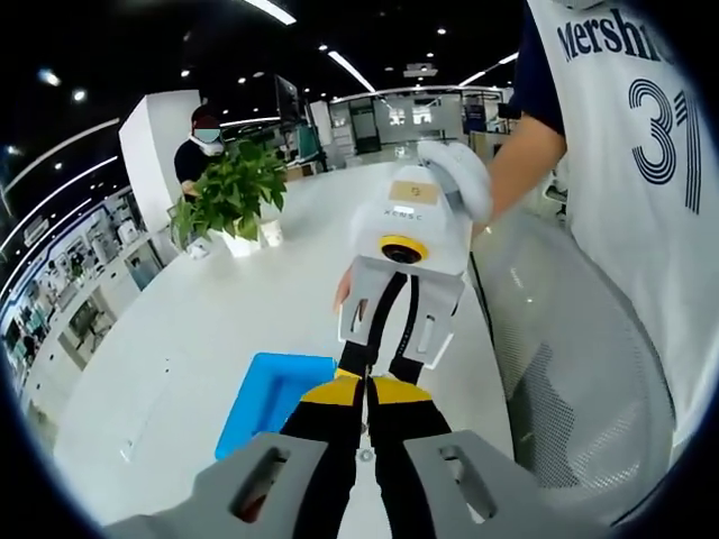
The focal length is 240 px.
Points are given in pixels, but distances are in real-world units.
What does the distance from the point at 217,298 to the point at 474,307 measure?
0.581 m

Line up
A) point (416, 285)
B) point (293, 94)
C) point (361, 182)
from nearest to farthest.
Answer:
point (416, 285) → point (361, 182) → point (293, 94)

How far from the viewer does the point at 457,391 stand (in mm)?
251

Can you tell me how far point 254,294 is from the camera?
1.665 ft

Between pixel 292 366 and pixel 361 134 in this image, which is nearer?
pixel 292 366

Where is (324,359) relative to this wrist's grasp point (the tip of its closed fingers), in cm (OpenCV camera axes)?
(-5.1, 4.7, 15.3)

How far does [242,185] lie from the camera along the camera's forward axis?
0.536 m

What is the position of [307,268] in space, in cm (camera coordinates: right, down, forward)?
(-13.5, -0.6, 55.6)

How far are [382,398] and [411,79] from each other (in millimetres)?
6448

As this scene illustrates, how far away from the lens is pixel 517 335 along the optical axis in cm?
27.9

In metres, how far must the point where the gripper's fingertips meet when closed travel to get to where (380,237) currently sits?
0.078

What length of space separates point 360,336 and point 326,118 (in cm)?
647.1

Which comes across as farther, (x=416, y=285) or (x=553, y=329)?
(x=553, y=329)

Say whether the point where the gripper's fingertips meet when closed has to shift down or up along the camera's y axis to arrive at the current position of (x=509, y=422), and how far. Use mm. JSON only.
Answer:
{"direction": "down", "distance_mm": 117}

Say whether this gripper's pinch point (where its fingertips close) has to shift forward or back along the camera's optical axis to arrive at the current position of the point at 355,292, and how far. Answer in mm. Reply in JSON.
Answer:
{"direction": "forward", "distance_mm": 61}

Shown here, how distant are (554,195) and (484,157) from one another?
3124 millimetres

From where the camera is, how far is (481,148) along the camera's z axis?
413.1cm

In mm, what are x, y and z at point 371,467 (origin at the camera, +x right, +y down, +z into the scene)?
(8, 213, 193)

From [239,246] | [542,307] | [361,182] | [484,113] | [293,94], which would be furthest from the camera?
[484,113]

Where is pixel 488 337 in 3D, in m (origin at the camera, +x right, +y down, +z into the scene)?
(0.182, 0.097, 0.305)

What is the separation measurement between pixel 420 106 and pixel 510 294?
20.142ft

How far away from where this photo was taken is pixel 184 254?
88.7cm

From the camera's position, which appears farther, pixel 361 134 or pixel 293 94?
pixel 361 134

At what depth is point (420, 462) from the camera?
0.045m

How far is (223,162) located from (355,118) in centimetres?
577.7

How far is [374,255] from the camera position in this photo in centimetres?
15.2

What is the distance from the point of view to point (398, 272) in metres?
0.174
